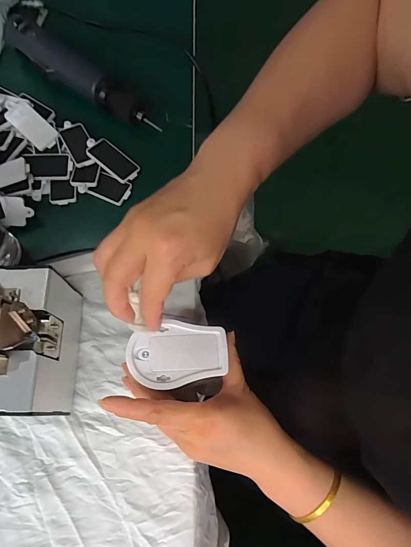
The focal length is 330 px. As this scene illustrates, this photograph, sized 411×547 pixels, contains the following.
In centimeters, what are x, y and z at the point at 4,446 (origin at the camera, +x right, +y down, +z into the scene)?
(-19.6, 16.9, 29.1)

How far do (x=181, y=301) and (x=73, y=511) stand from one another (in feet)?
0.75

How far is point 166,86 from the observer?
475 millimetres

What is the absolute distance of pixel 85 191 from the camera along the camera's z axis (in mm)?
403

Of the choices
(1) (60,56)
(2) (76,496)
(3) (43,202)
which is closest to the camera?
(2) (76,496)

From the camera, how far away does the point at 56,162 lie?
1.337 feet

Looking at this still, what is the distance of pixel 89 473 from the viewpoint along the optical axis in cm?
28.4

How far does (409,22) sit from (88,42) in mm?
405

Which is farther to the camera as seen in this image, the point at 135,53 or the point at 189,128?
the point at 135,53

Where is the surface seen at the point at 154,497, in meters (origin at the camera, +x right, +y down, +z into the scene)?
(-0.048, 0.210, 0.274)

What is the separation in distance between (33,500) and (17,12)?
0.59 m

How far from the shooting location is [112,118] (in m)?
0.43

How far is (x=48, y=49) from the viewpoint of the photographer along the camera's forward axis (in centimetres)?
45.6

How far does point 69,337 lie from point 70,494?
0.496 ft

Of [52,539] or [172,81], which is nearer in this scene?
[52,539]

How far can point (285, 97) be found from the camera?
0.27 metres

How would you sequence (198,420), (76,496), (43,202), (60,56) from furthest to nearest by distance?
1. (60,56)
2. (43,202)
3. (76,496)
4. (198,420)

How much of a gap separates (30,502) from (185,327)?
0.22m

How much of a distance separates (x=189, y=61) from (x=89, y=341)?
39.1cm

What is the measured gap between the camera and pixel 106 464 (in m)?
0.29

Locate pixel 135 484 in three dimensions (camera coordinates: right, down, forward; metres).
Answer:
(-0.067, 0.200, 0.280)

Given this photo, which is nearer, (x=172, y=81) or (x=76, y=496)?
(x=76, y=496)

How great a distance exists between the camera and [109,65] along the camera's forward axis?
476 mm
